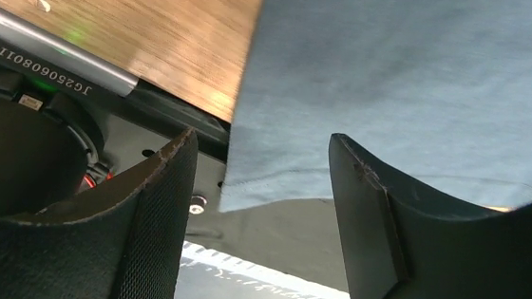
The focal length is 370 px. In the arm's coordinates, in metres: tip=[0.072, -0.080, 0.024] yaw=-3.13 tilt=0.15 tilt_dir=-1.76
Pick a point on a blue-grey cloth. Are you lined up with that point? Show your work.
Blue-grey cloth: pixel (415, 35)
Where the gripper would land: (264, 109)
Offset right in the image ≈ 0.055 m
Offset up in the image ≈ 0.039 m
Image right, in the arm's axes = (cos(yaw), sin(yaw)) = (cos(-3.13), sin(-3.13)) = (-1.000, -0.012)
Image up, in the arm's axes = (-sin(yaw), cos(yaw)) = (0.012, -1.000)
Move = offset right * image right + offset up * image up = 0.055 * (-1.000, -0.012) + 0.039 * (0.012, -1.000) = (-0.055, -0.040) m
Target = tip + move = (0.072, -0.080) + (-0.055, -0.040) = (0.017, -0.120) m
Distance to move = sqrt((-0.055)^2 + (-0.040)^2) = 0.068 m
Lined up (within 0.02 m)? 0.068 >= 0.02, so no
